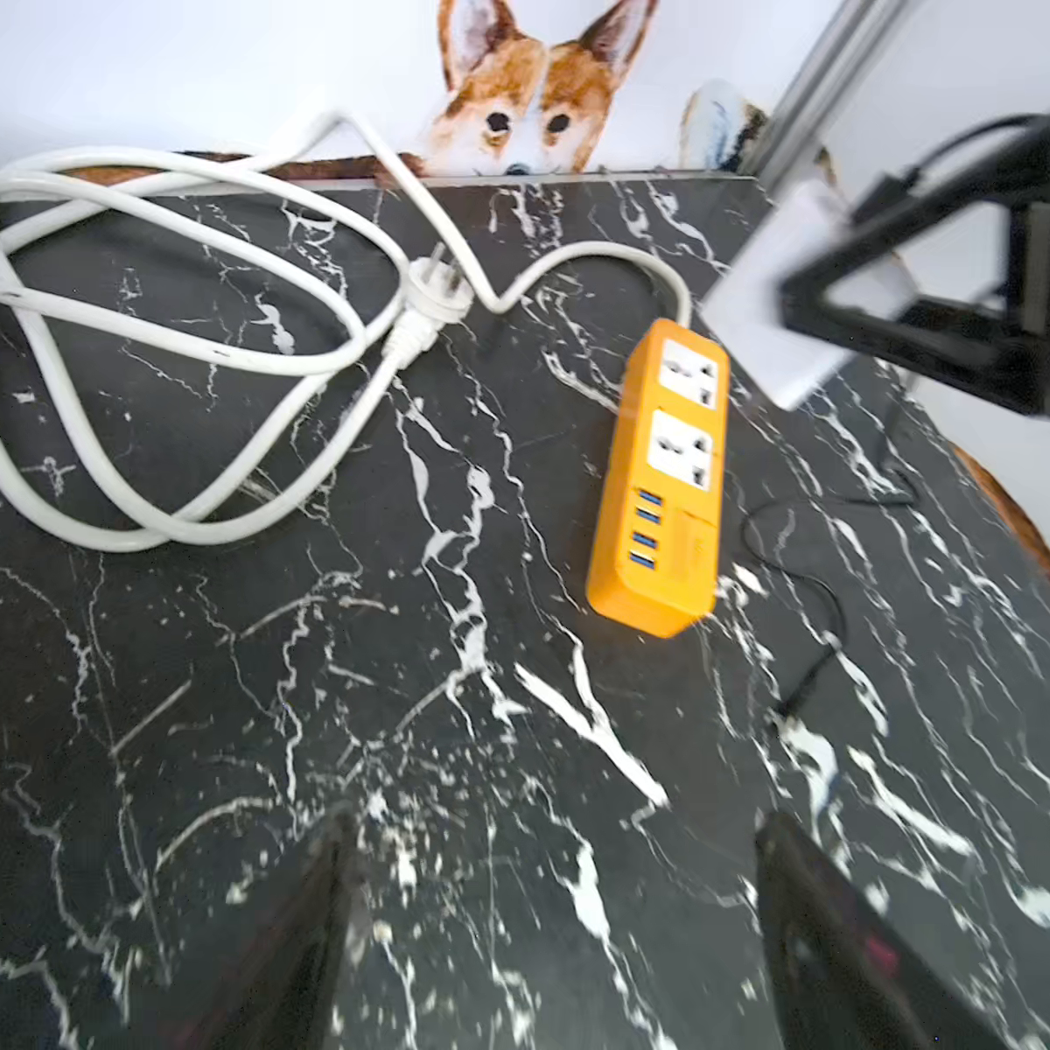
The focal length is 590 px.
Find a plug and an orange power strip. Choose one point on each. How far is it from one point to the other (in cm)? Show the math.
Plug: at (433, 282), depth: about 27.9 cm
Orange power strip: at (661, 505), depth: about 26.7 cm
Gap across the image: about 14.5 cm
Depth gap = 27.9 - 26.7 = 1.2 cm
Total distance = sqrt(gap across the image^2 + depth gap^2) = sqrt(14.5^2 + 1.2^2) = 14.5 cm
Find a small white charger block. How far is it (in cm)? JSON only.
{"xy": [789, 362], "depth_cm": 18.8}
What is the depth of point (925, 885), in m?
0.27
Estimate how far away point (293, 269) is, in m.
0.27
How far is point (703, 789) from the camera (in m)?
0.25
